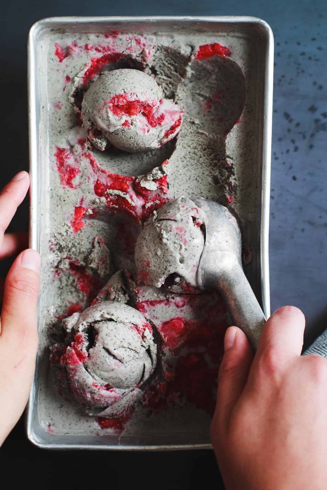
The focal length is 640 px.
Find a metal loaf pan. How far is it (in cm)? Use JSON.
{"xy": [41, 181], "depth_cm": 36.2}
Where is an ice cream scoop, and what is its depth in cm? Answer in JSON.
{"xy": [201, 259], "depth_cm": 34.1}
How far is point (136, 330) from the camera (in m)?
0.35
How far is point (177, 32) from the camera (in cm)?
35.8
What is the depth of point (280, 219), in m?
0.41
